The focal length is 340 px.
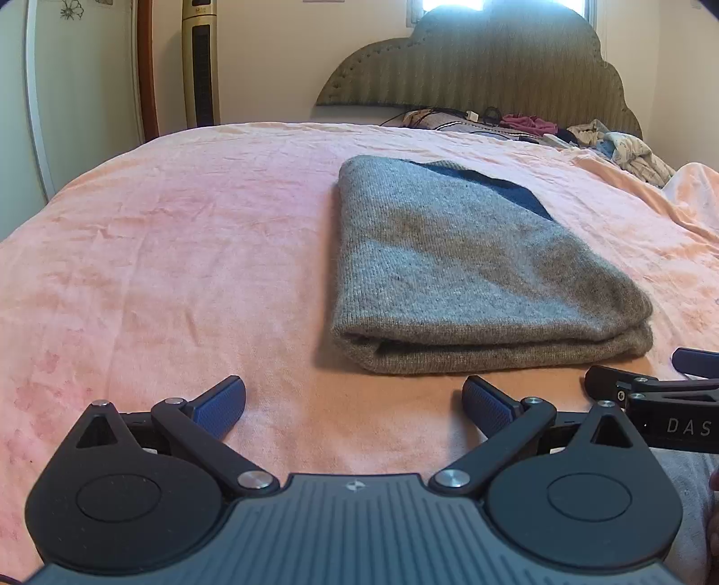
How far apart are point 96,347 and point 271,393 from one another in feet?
0.355

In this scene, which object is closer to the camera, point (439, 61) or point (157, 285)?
point (157, 285)

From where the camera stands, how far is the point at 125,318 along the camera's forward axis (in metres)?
0.163

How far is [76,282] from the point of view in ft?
0.606

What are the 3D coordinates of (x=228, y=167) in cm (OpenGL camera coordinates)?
(-16.4, 17.0, -38.7)

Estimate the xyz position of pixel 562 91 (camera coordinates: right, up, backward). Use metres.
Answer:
(1.066, 1.067, -1.224)

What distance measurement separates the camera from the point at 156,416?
7.9 centimetres

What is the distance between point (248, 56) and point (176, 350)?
1436 mm

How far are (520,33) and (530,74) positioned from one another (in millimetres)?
215

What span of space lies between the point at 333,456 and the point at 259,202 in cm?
24.6

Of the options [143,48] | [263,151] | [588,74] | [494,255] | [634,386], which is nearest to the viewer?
[634,386]

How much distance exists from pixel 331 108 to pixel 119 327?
1.398 metres

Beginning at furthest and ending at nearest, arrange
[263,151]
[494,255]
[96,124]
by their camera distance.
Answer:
[96,124] → [263,151] → [494,255]

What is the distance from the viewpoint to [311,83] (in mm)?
1195

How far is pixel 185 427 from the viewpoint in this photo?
7.6 cm

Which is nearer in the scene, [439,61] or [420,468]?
[420,468]

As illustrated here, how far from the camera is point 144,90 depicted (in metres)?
1.037

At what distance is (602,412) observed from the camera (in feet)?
0.237

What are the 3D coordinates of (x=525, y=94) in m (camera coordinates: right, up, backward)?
(0.825, 0.997, -1.249)

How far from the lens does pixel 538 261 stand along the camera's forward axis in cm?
17.9

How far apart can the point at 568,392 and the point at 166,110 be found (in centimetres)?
164.6

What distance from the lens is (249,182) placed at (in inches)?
13.24

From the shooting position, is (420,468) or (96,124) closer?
(420,468)
